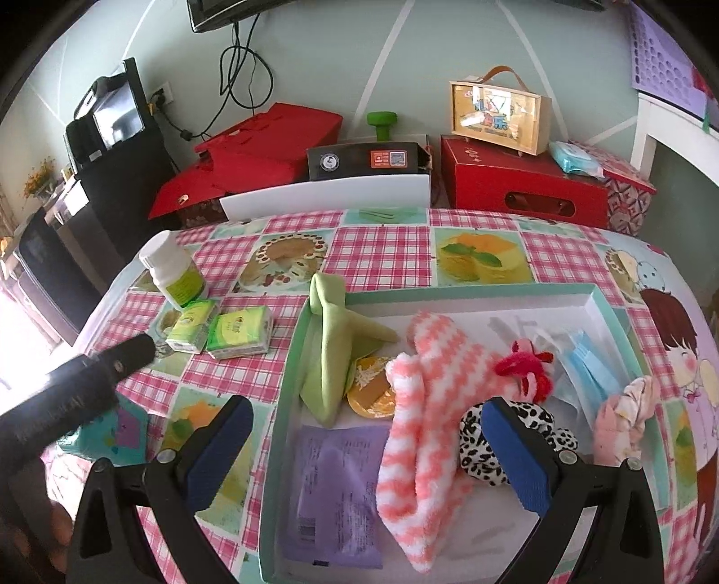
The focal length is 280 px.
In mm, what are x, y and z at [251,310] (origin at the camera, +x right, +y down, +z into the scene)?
(-113, -7, 260)

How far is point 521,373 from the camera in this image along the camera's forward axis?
0.563ft

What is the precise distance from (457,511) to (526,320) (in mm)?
177

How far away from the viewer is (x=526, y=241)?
300 millimetres

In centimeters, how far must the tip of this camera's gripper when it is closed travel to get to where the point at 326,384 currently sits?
6.2

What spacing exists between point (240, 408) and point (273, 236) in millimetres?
334

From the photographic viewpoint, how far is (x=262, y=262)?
347 millimetres

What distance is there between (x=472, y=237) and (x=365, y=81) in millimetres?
521

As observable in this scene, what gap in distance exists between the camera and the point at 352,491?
0.149m

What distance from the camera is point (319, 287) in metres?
0.192

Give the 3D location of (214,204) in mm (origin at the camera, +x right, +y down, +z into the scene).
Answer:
(-400, -300, 613)

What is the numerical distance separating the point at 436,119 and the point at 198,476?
2.453 ft

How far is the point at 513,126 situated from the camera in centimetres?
38.4

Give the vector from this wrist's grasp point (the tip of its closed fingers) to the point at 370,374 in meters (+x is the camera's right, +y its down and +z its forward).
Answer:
(0.004, 0.005, 0.069)

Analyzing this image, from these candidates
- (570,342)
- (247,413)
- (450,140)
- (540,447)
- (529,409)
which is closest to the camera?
(540,447)

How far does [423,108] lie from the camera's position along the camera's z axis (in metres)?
0.521

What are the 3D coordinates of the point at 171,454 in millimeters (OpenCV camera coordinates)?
(-59, 43, 62)

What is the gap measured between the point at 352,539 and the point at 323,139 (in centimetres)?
59.9

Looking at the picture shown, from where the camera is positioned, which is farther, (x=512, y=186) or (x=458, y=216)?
(x=512, y=186)

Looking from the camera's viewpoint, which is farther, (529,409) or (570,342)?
(570,342)

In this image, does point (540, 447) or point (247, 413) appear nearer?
point (540, 447)

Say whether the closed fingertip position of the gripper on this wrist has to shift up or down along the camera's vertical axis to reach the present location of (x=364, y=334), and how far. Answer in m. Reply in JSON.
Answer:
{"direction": "up", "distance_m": 0.024}

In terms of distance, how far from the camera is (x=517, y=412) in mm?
142

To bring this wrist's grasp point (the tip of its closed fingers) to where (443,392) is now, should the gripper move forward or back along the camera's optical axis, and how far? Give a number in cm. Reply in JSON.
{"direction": "forward", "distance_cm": 2.7}

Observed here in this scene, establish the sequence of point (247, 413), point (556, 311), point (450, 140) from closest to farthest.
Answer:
point (247, 413) → point (556, 311) → point (450, 140)

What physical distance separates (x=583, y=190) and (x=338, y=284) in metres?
0.495

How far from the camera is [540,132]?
1.168 ft
